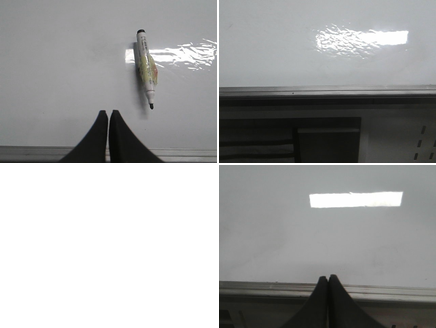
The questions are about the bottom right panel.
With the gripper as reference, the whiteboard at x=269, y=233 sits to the left.
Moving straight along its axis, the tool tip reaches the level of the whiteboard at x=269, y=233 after 15 centimetres.
